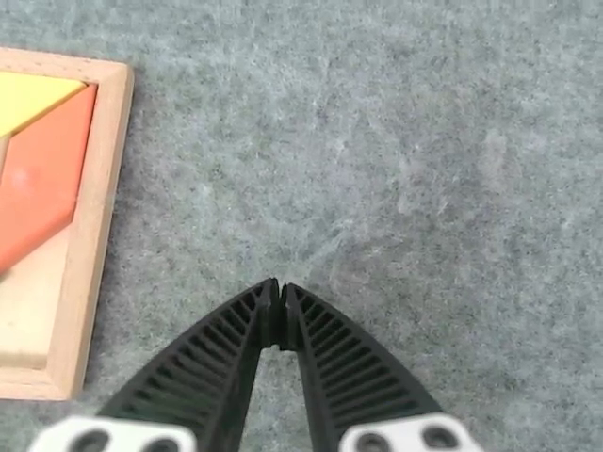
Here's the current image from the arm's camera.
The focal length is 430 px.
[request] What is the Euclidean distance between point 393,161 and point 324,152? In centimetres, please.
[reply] 3.0
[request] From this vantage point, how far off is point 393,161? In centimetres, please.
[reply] 18.2
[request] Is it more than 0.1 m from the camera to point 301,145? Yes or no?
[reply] yes
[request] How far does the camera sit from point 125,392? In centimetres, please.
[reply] 8.4
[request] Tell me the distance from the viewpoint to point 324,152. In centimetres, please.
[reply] 18.0
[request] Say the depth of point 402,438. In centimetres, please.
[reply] 7.2
